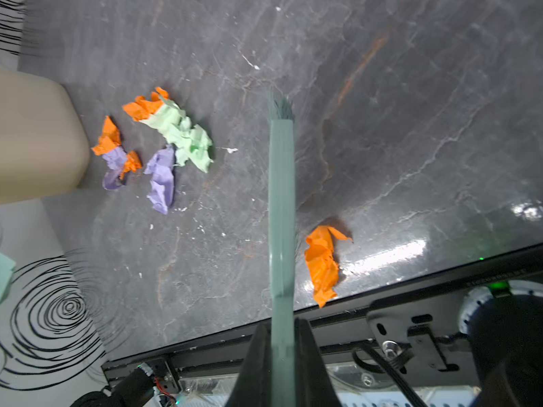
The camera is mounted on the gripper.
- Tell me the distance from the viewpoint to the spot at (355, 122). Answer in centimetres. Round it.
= 19
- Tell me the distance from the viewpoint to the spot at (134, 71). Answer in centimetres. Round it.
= 34
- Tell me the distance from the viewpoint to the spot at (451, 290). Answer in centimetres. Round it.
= 16
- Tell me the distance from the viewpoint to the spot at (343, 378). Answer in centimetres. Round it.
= 24
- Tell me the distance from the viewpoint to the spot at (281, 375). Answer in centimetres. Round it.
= 7
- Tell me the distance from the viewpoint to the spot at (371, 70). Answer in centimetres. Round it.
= 17
